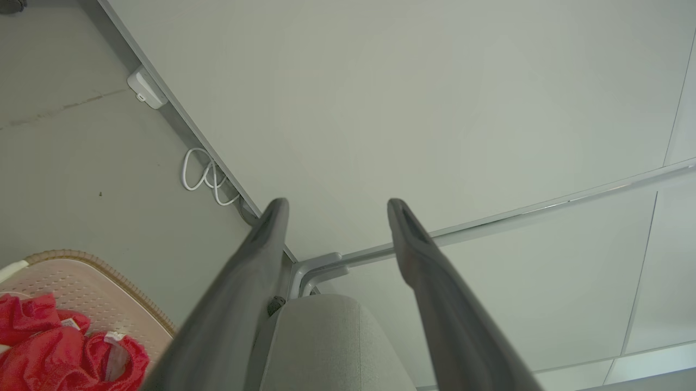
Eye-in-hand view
- Find the depth of the surface at (408, 157). Answer in a sentence.
- It's about 0.747 m away.
- How far away from the viewer does the surface at (358, 34) sit? Tell me briefly.
- About 0.586 m.
- Can you measure the surface at (130, 23) to the surface at (147, 315)? Tell me briefly.
- Straight line: 0.635 m.
